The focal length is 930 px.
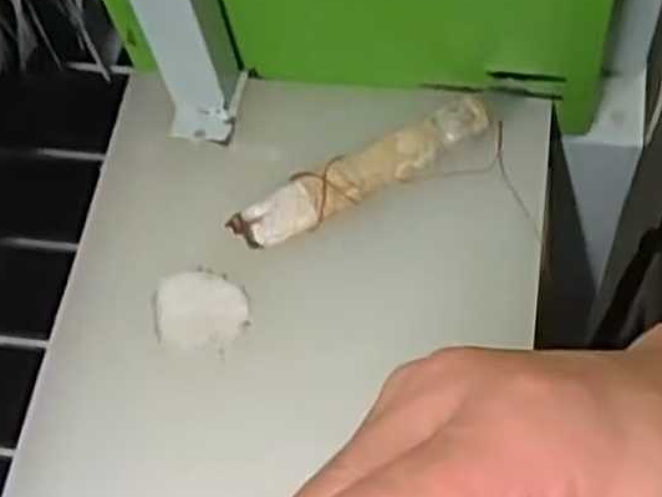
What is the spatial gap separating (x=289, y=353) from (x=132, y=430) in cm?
8.4

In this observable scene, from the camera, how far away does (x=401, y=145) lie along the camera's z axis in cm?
49.2

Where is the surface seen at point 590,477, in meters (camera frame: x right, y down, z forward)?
(0.052, 0.046, 0.179)

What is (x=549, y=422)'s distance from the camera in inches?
7.02

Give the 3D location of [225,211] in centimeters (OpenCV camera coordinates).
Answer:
(-5.3, -1.8, 49.6)

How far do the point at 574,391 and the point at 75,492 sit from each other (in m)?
0.32

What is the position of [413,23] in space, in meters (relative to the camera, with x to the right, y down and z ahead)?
(0.046, -0.121, 0.525)

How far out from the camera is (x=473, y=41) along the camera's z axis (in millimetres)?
534

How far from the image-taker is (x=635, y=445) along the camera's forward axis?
0.610 ft

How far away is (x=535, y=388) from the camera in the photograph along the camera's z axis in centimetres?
18.3

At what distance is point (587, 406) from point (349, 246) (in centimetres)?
30.6

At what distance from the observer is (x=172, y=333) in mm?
461

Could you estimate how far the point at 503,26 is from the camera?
52.6cm

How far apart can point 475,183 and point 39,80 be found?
28.1 centimetres

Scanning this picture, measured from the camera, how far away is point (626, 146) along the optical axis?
0.53 metres

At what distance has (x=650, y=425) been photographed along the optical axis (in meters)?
0.19

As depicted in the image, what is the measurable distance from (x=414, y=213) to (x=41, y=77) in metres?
0.26
